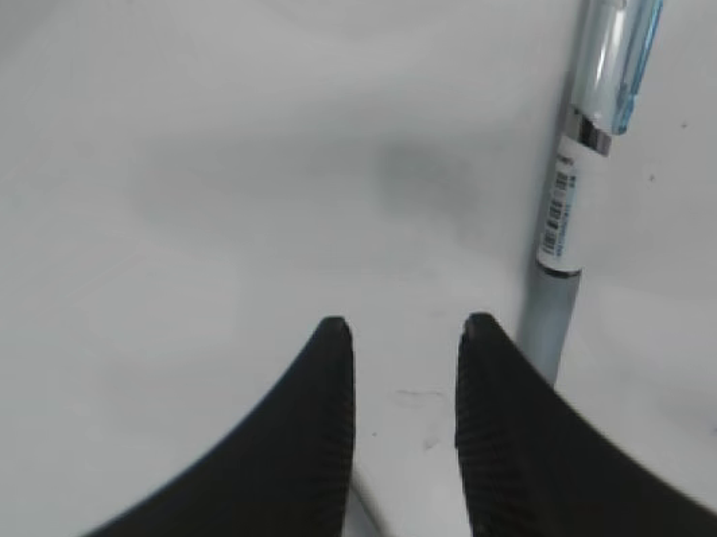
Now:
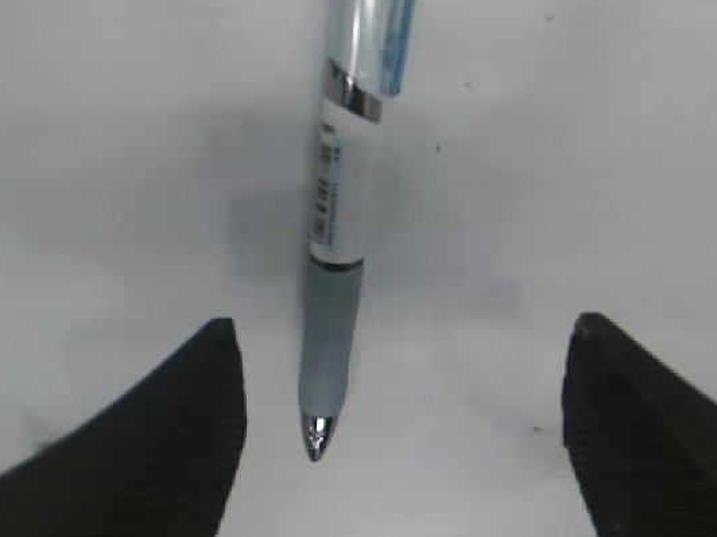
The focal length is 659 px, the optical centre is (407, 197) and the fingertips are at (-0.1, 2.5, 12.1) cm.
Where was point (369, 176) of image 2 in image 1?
[596, 200]
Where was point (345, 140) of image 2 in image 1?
[580, 170]
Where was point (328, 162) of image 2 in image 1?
[563, 187]
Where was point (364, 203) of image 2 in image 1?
[588, 222]
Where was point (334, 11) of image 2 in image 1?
[580, 67]
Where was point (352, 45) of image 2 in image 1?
[592, 93]
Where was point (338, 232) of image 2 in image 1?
[566, 245]
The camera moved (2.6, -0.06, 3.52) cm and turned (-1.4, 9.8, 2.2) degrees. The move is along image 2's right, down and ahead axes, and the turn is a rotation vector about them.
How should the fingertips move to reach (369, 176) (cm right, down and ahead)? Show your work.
Match in image 1: (596, 200)
Lens distortion: small
Without the rotation = (596, 200) rotated by (1.4, -9.8, -2.2) degrees = (478, 179)
Parallax in x = 478 − 369 = 109 px
Pixels from centre = 478 − 407 = 71 px
Depth = (focal length × move right − pixels from centre × move ahead) / parallax = (659 × 2.6 − 71 × 3.52) / 109 = (1713.4 − 249.92) / 109 = 1463.48 / 109 = 13.4 cm
Right of the camera = (x − centre x) × depth / focal length = (369 − 407) × 13.4 / 659 = -0.8 cm
Down from the camera = (y − centre y) × depth / focal length = (176 − 197) × 13.4 / 659 = -0.4 cm
From the fingertips = (right, down, depth) − fingertips = (-0.8, -0.4, 13.4) − (-0.1, 2.5, 12.1) = (-0.7, -2.9, 1.3) cm
Between the fingers? no
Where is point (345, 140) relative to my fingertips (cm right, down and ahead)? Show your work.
Match in image 1: (580, 170)
Lens distortion: small
Without the rotation = (580, 170) rotated by (1.4, -9.8, -2.2) degrees = (462, 151)
Parallax in x = 462 − 345 = 117 px
Pixels from centre = 462 − 407 = 55 px
Depth = (focal length × move right − pixels from centre × move ahead) / parallax = (659 × 2.6 − 55 × 3.52) / 117 = (1713.4 − 193.6) / 117 = 1519.8 / 117 = 13.0 cm
Right of the camera = (x − centre x) × depth / focal length = (345 − 407) × 13.0 / 659 = -1.2 cm
Down from the camera = (y − centre y) × depth / focal length = (140 − 197) × 13.0 / 659 = -1.1 cm
From the fingertips = (right, down, depth) − fingertips = (-1.2, -1.1, 13.0) − (-0.1, 2.5, 12.1) = (-1.1, -3.6, 0.9) cm
Between the fingers? no
